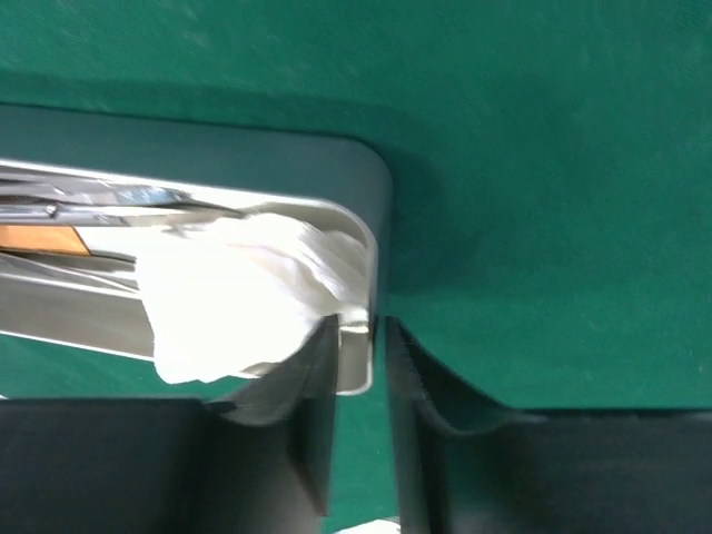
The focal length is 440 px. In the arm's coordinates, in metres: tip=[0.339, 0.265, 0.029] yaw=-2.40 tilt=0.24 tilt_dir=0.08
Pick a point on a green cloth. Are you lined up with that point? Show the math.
Green cloth: pixel (540, 128)
Spot straight below the gripper: (360, 326)
Offset right in the image ≈ 0.043 m
Offset up in the image ≈ 0.068 m
Image right, in the arm's axes = (cos(yaw), sin(yaw)) = (cos(-2.40), sin(-2.40)) = (-0.737, -0.675)
Image up, in the arm's axes = (-sin(yaw), cos(yaw)) = (0.675, -0.737)
Move = offset right * image right + offset up * image up = 0.043 * (-0.737, -0.675) + 0.068 * (0.675, -0.737) = (0.014, -0.079) m
New position = tip + move = (0.339, 0.265) + (0.014, -0.079) = (0.353, 0.186) m
Length of the move = sqrt(0.014^2 + (-0.079)^2) = 0.080 m
Lined up (within 0.02 m)? 0.080 >= 0.02, so no
